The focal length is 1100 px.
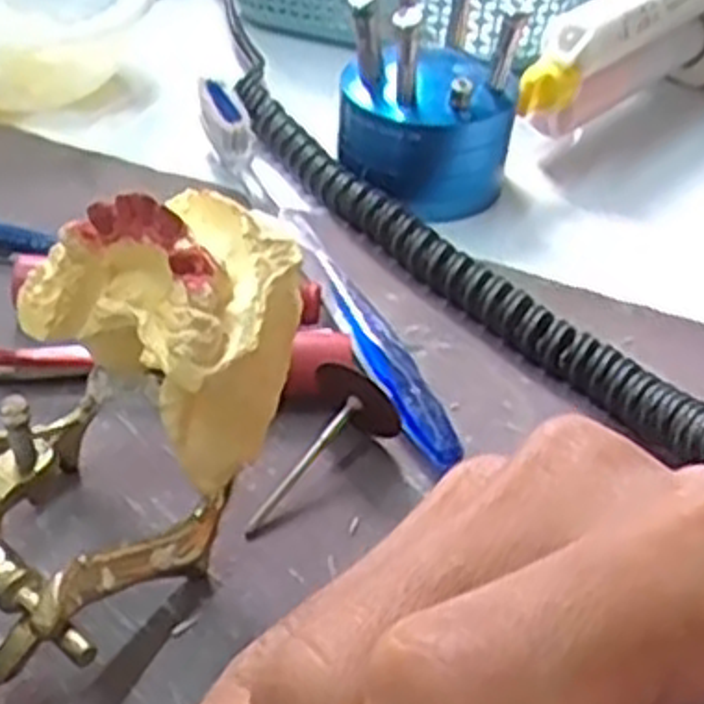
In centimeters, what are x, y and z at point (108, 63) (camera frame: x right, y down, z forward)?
(-9.4, -11.1, 42.1)

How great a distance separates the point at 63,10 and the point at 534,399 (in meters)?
0.230

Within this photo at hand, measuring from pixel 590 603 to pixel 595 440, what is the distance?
38 millimetres

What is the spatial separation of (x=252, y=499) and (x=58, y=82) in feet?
0.721

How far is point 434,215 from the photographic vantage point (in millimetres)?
375

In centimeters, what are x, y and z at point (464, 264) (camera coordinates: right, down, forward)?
(3.2, -2.6, 32.7)

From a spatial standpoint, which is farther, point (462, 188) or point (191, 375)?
point (462, 188)

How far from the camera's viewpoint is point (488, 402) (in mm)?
301

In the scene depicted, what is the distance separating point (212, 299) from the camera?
20.6cm

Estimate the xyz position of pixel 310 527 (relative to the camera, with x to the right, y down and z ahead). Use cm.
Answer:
(-1.0, 4.1, 25.9)

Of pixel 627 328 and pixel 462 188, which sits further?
pixel 462 188

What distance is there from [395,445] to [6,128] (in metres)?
0.212

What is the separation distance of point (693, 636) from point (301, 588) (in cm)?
13.8

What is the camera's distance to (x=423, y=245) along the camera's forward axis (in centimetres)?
33.8

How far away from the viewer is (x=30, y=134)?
0.400 meters

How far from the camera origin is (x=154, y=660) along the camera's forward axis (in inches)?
8.92

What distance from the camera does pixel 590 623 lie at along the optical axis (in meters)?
0.115

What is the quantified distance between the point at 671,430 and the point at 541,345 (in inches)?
1.87

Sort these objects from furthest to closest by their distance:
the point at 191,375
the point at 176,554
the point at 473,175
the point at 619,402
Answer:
the point at 473,175 → the point at 619,402 → the point at 176,554 → the point at 191,375

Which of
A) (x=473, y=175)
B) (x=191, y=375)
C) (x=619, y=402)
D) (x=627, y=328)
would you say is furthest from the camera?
(x=473, y=175)

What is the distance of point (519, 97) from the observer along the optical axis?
376mm

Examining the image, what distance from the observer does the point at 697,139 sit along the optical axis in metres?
0.470

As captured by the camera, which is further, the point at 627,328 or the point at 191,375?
the point at 627,328
